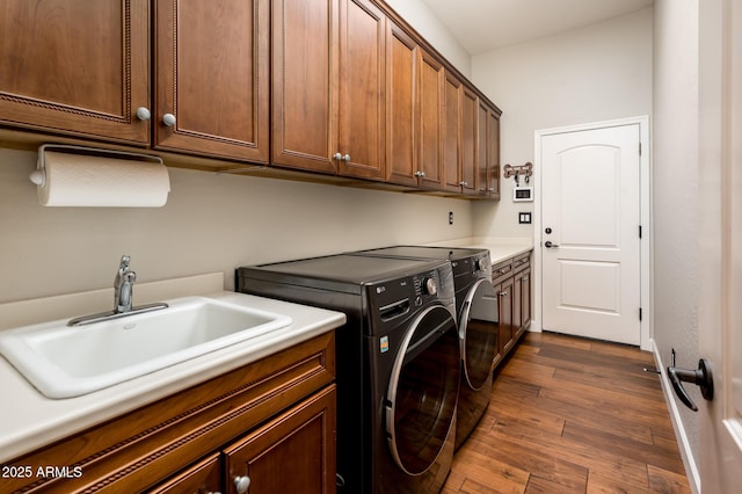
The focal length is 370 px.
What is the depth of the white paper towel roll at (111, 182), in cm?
101.2
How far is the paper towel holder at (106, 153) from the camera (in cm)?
100.7
